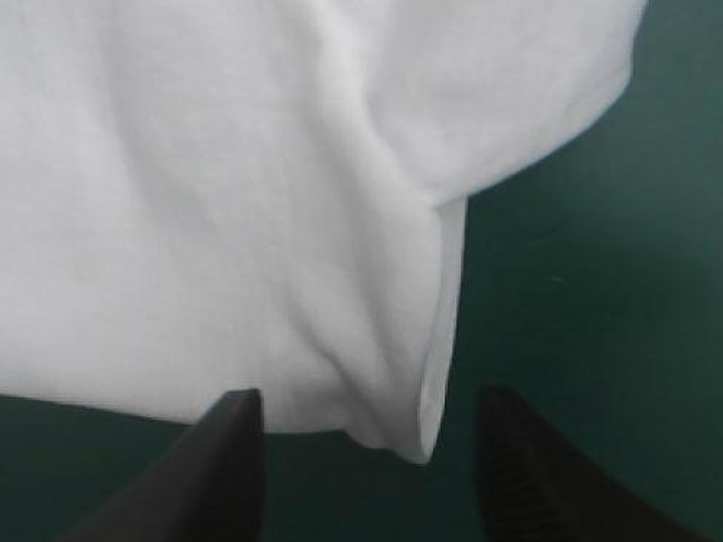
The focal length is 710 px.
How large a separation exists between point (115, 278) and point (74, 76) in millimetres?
45

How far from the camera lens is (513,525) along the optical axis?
0.328ft

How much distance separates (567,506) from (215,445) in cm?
4.6

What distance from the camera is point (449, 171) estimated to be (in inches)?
4.91

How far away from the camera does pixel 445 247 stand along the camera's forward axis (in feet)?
0.452

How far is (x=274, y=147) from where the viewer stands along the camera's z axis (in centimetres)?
13.9

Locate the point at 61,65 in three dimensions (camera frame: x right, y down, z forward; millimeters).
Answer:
(-64, -44, 152)

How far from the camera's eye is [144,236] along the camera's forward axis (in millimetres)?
158

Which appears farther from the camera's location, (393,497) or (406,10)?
(393,497)

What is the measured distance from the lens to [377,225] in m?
0.131

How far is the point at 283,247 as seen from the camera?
14.6 cm

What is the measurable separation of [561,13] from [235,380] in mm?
101

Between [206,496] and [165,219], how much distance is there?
0.080 m

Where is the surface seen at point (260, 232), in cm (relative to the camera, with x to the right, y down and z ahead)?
(-2.1, -0.8, 14.7)

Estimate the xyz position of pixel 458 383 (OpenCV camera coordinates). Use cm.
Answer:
(2.1, 2.5, 15.9)

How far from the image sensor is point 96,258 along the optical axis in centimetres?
16.2

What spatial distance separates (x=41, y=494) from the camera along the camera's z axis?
0.187m

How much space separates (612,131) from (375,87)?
4.9 centimetres

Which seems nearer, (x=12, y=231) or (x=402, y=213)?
(x=402, y=213)

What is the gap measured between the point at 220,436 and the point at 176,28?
81mm

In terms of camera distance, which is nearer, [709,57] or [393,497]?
[709,57]
